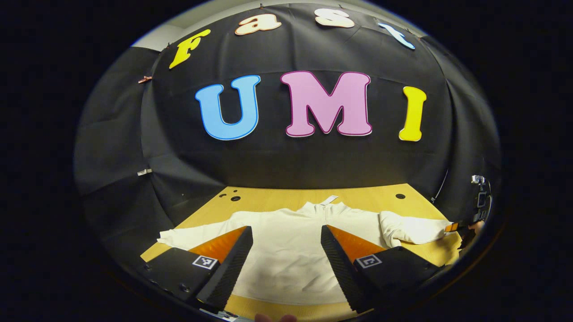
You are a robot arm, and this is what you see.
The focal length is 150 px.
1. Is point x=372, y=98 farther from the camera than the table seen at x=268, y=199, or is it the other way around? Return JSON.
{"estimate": "table seen at x=268, y=199"}
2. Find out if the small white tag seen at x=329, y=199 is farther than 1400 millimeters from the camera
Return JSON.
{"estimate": false}
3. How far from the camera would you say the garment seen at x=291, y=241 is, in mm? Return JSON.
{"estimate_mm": 376}
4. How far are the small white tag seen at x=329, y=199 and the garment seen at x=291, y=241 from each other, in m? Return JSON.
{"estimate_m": 0.306}
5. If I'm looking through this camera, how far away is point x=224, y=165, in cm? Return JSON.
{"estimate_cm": 72.4}
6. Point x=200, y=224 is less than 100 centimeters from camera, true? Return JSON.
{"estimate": true}
